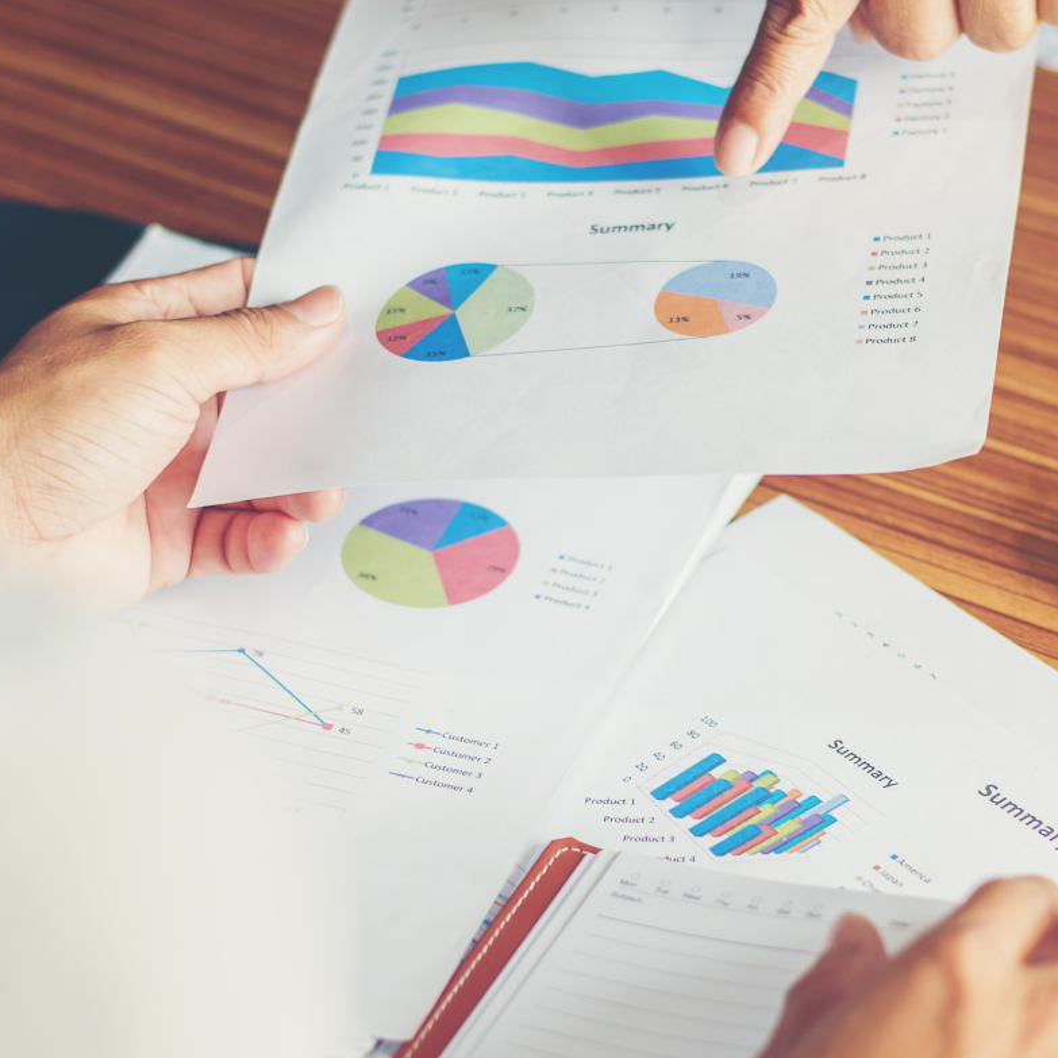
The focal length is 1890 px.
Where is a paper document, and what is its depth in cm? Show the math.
Location: (618, 195)
Edges: (281, 195), (1019, 180)
Size in the image = sqrt((1019 - 281)^2 + (195 - 180)^2) = 738 px
Real size ≈ 20.5 cm
Depth = focal length * real size / size in the image = 1890 * 20.5 / 738 = 52.5 cm
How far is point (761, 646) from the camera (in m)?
0.50
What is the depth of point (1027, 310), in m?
0.59
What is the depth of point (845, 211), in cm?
51.7
